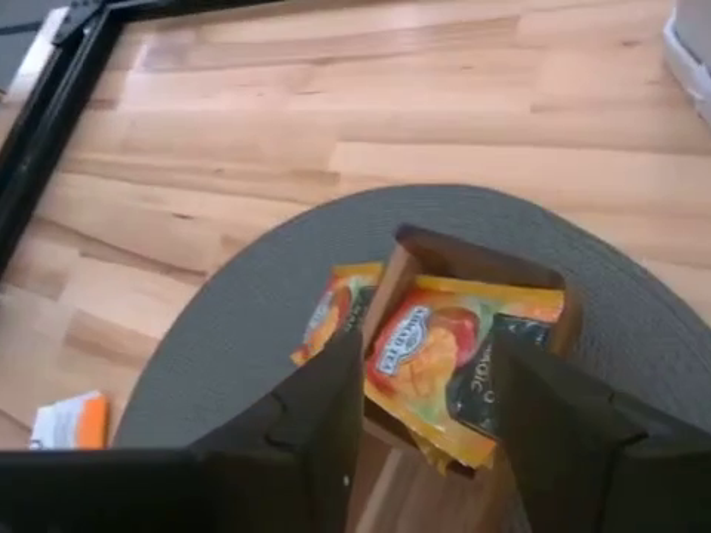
Projected onto the approach axis, the distance from the fingertips to the sachet at x=446, y=369 comes to 6 centimetres.
Centering the tool tip on the sachet at x=446, y=369 calls for a sideways translation of 1 centimetre right.
The end-effector-frame vertical offset from the gripper line to the sachet at x=446, y=369 comes out to 4 centimetres down.
